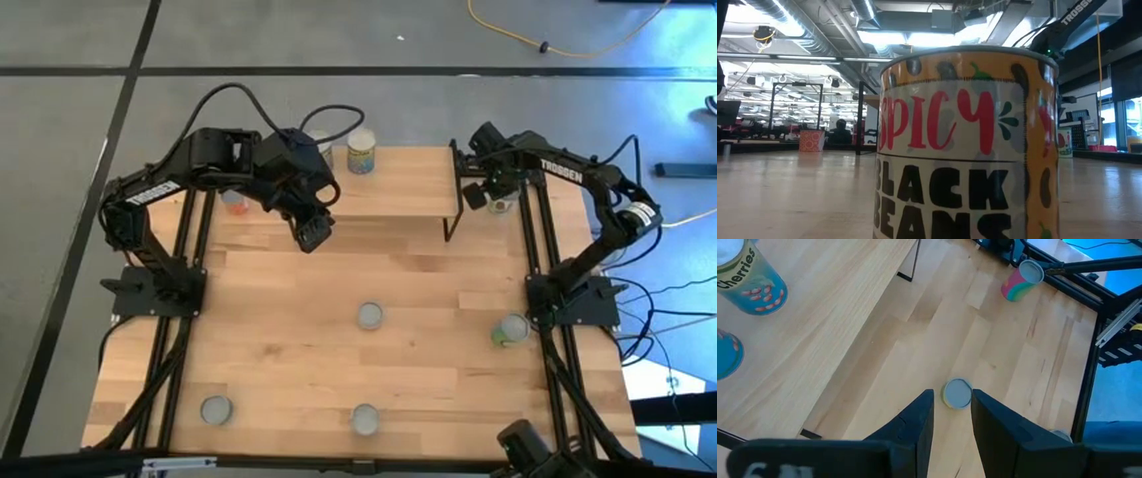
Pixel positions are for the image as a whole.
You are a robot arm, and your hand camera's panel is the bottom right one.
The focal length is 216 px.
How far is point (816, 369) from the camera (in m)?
0.294
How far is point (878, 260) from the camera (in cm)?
35.4
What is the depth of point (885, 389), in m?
0.452
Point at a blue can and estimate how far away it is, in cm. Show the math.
Pixel: (727, 354)
Opposite edges: (730, 333), (730, 374)
Apparent size = 374 - 333 = 41 px
Physical size ≈ 5.2 cm
Depth = focal length × physical size / apparent size = 216 × 5.2 / 41 = 27.4 cm
